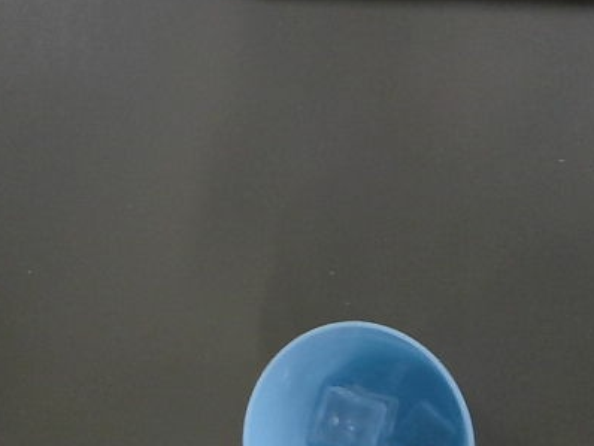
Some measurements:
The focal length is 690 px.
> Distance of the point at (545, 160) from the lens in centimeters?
30.9
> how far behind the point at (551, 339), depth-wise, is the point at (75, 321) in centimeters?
7.5
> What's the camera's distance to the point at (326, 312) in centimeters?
32.7
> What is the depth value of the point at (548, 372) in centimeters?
29.1
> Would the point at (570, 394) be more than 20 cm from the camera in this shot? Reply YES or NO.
YES
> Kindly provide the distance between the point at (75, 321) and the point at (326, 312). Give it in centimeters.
13.4
